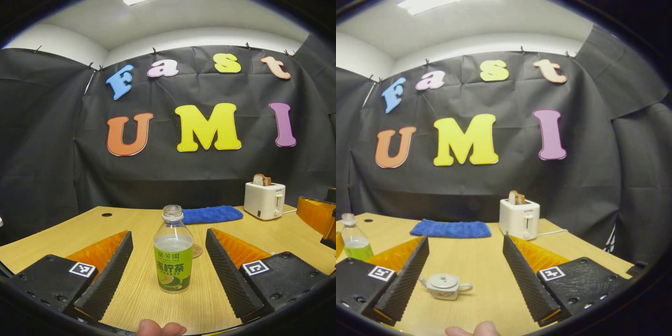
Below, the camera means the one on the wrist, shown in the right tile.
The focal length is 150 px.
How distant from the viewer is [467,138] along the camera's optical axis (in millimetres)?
773

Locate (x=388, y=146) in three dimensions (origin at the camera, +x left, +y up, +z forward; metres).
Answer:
(0.728, 0.171, 0.731)

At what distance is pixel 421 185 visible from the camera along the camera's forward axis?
2.347 feet

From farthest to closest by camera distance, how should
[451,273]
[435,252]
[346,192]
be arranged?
[346,192]
[435,252]
[451,273]

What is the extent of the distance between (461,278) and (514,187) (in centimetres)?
54.8

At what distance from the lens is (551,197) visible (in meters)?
0.766

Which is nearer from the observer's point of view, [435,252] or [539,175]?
[435,252]

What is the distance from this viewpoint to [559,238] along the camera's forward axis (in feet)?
1.706

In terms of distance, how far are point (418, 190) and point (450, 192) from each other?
191 mm

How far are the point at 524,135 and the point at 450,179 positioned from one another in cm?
47.6

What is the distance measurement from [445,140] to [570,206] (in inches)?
32.23

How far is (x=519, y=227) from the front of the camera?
512 millimetres

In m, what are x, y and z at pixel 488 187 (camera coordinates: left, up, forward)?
(0.080, -0.114, 0.745)

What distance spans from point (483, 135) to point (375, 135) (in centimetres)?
77.8

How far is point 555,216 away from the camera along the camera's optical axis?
762 mm

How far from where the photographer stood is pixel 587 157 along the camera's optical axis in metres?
0.746

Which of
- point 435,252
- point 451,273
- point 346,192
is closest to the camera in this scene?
point 451,273

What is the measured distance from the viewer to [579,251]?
1.258 feet

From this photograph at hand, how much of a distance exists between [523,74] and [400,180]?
1129 millimetres

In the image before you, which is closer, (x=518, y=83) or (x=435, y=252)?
(x=435, y=252)

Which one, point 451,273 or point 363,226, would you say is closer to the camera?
point 451,273

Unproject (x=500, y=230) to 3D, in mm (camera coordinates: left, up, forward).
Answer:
(4, -332, 653)

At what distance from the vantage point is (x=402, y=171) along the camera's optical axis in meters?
0.714
